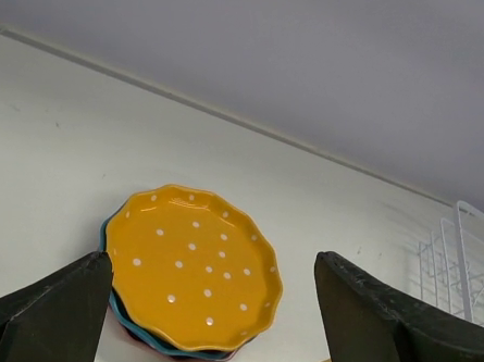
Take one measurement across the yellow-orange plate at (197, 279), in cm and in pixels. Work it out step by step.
True span ≈ 18.4 cm
Opposite edges: (174, 184), (212, 348)
Apparent span = √((212 − 174)² + (348 − 184)²) = 168 px
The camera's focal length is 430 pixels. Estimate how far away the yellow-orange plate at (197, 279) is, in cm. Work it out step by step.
Depth = focal length × true span ÷ apparent span = 430 × 18.4 ÷ 168 = 47.1 cm
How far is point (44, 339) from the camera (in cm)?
9.6
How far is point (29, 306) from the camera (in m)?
0.093
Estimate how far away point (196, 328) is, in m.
0.404
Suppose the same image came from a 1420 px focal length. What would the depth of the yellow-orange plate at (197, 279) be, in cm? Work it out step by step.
Depth = focal length × true span ÷ apparent span = 1420 × 18.4 ÷ 168 = 155.5 cm
